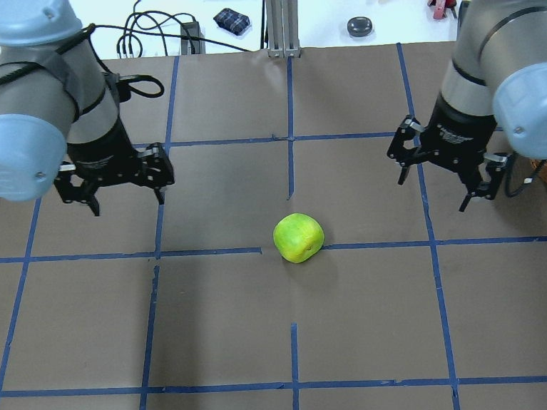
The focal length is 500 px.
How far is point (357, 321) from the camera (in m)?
0.825
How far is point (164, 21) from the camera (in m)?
1.241
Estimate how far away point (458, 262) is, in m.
0.860
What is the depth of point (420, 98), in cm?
100.2
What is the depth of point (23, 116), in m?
0.404
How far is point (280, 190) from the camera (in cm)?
93.7
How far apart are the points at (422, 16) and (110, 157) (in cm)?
94.8
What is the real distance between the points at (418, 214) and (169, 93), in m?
0.570
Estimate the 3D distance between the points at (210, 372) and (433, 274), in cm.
40.7
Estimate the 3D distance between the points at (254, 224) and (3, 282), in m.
0.460
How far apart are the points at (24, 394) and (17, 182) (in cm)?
51.5
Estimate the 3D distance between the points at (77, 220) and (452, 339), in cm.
70.2
